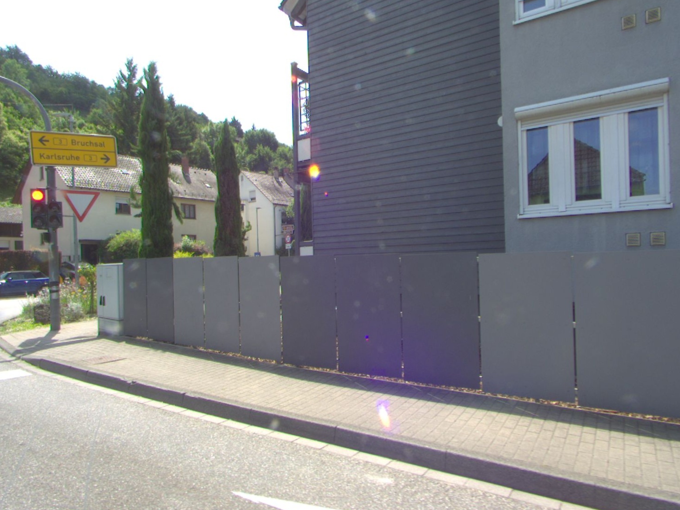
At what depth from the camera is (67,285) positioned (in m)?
14.2

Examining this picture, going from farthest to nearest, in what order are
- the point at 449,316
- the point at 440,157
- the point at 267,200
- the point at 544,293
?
the point at 267,200
the point at 440,157
the point at 449,316
the point at 544,293

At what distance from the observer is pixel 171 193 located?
10.6 metres

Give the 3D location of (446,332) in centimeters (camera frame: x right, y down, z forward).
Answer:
(116, 82, 498)

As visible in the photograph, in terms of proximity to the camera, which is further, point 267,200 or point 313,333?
point 267,200

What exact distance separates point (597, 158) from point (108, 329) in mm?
9166

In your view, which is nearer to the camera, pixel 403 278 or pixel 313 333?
pixel 403 278

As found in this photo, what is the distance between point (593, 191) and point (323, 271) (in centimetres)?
377

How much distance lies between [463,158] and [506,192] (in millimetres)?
974

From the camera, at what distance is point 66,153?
420 inches

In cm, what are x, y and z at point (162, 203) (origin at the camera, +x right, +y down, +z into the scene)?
(-398, -110, 1026)

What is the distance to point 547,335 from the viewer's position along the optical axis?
444cm

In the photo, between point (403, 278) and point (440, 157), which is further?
point (440, 157)

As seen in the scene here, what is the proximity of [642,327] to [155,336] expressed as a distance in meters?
7.30

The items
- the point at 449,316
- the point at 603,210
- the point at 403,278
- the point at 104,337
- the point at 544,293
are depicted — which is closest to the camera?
the point at 544,293

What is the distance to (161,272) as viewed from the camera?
8.06m

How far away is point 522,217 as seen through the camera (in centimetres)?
641

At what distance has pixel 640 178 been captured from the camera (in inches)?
229

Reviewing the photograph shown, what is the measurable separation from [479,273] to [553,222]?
2.11 metres

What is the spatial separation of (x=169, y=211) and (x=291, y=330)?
19.0ft

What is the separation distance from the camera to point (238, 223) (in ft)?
40.6

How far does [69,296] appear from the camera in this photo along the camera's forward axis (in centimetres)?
1242

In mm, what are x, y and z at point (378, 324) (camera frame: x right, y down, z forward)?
(452, 792, 5412)
